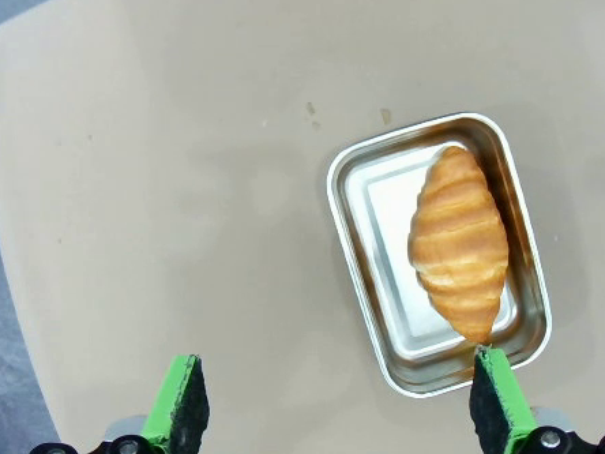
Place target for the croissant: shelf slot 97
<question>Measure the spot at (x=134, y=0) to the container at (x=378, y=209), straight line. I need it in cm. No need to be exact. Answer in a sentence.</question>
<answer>The estimated distance from the container at (x=378, y=209) to the spot at (x=134, y=0) is 27 cm.</answer>
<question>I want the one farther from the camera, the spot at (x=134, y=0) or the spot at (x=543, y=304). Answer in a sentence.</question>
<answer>Out of the spot at (x=134, y=0) and the spot at (x=543, y=304), the one further from the camera is the spot at (x=134, y=0).</answer>
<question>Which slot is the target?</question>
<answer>Shelf slot 97</answer>
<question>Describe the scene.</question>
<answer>A croissant sits in a rectangular metal tray on a beige surface. Two gripper fingers with green and black parts show at the bottom edge. A bluish-grey area is visible at the left.</answer>
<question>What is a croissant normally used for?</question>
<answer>Eating</answer>
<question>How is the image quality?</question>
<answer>Bright and slightly soft</answer>
